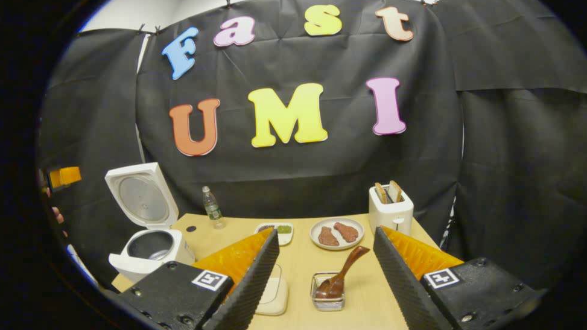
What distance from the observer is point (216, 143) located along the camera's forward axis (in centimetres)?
91.6

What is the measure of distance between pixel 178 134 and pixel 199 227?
54.6 cm

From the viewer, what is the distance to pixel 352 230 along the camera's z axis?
67.4 centimetres

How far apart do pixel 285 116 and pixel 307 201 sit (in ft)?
1.52

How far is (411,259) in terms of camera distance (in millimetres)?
85

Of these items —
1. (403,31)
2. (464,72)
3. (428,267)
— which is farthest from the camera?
(403,31)

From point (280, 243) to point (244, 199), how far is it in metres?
0.37

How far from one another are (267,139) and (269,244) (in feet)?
2.64

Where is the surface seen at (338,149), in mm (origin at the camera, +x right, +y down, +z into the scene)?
(203, -81, 873)

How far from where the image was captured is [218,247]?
67.1cm

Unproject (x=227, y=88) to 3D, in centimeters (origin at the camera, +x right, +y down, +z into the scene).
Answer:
(-34.2, -42.2, 86.4)

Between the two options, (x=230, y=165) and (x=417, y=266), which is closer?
(x=417, y=266)

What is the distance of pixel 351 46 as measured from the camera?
0.79 m

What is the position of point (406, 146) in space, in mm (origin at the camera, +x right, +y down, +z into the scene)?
(553, -101, 837)

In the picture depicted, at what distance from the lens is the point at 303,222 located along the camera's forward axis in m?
0.81

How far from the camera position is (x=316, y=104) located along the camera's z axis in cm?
86.3

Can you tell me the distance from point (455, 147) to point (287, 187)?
3.082ft

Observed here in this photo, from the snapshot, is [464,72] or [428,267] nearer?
[428,267]

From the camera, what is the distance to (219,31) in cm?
78.5

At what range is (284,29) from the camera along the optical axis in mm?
786

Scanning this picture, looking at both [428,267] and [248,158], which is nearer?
[428,267]

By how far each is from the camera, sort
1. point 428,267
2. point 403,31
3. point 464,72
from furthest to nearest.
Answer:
1. point 403,31
2. point 464,72
3. point 428,267

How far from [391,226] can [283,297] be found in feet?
1.34
